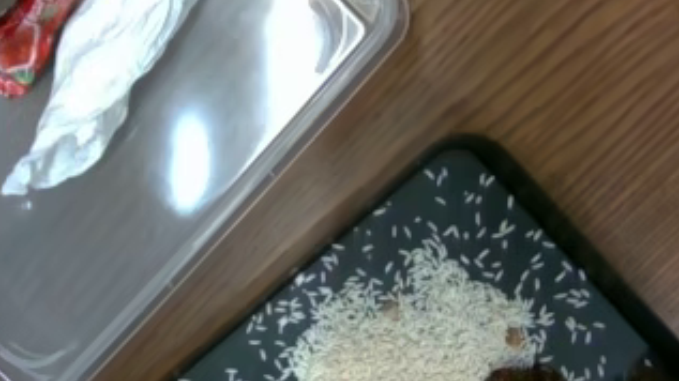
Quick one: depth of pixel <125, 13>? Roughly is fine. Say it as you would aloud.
Thirty-four centimetres
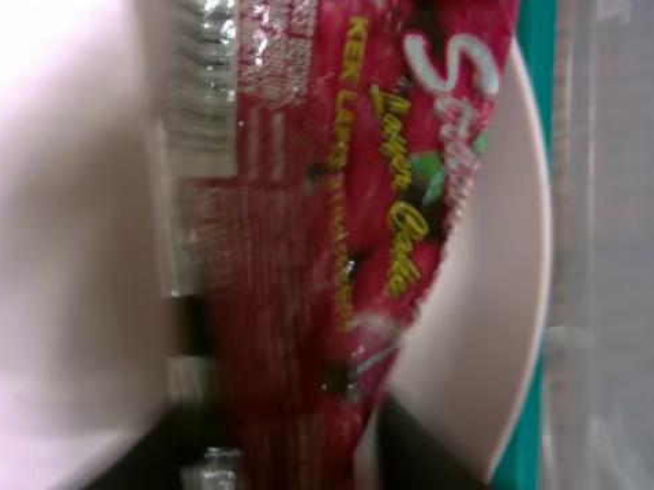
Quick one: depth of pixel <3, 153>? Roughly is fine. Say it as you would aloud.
Eight centimetres
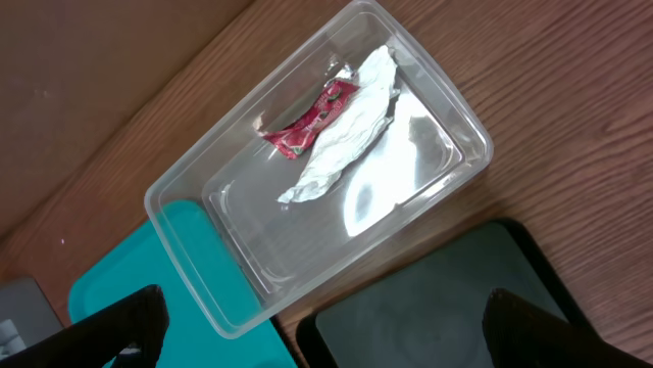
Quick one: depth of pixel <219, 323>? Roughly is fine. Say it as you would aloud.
Thirty-six centimetres
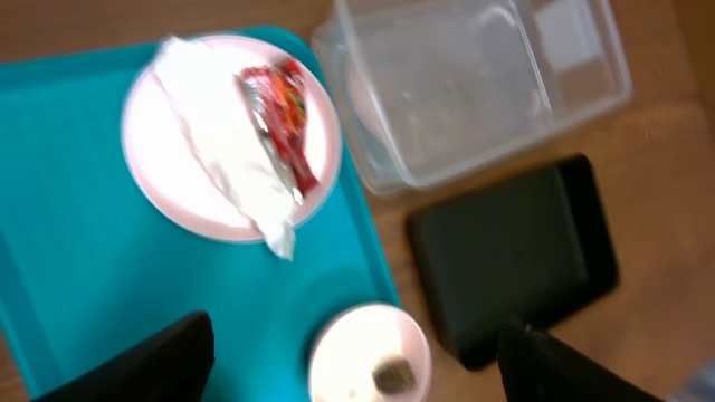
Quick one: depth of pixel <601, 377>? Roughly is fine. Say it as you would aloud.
Six centimetres
